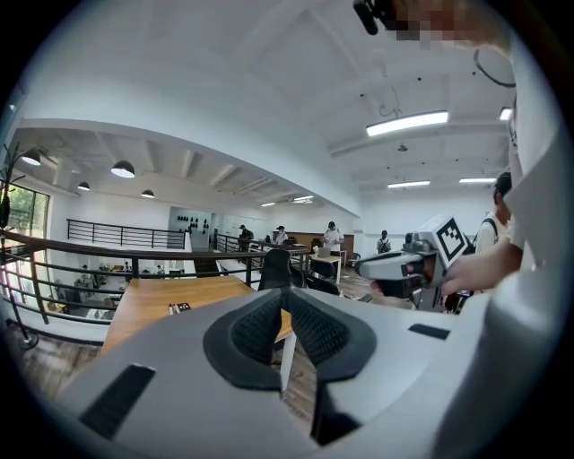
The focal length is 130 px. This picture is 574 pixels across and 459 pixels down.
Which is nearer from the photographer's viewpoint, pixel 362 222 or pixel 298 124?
pixel 298 124

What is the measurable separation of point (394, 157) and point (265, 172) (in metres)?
3.707

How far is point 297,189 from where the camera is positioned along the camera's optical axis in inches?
103.92

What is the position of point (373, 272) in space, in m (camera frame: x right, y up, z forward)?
(0.134, -0.071, 0.178)

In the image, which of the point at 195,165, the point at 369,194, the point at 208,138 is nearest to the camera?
the point at 208,138

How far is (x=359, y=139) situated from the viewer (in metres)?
2.631

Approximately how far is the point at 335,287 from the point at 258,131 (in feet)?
7.405

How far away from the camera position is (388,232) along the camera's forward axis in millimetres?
4445

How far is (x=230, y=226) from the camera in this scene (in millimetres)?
6201

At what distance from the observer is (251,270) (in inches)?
68.28

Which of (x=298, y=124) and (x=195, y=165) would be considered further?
(x=195, y=165)

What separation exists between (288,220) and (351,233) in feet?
10.092

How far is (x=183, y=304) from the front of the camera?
0.675m

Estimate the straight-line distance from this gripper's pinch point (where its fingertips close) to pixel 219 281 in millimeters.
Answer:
1344

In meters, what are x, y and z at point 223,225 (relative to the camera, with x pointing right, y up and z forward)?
(-3.024, 0.007, 6.292)

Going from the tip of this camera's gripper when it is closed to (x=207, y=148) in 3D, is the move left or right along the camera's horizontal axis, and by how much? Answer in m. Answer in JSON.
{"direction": "left", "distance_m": 0.888}

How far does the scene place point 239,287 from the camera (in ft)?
3.760

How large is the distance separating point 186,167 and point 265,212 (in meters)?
4.258

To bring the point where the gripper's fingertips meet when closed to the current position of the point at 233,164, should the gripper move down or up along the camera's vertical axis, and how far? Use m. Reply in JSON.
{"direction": "up", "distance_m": 0.898}

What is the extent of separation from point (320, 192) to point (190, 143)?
2.552m

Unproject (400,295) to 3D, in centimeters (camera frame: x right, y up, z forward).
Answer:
(20.2, -12.3, 17.9)

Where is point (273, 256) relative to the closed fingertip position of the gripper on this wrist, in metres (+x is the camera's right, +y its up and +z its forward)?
(-0.109, -0.223, 1.060)

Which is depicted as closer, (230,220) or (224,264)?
(224,264)

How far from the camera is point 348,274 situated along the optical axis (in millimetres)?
4516

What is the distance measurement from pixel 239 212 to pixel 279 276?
6042mm

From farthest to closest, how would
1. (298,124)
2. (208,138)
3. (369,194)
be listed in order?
(369,194) > (298,124) > (208,138)

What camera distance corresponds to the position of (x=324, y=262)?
3.962 feet
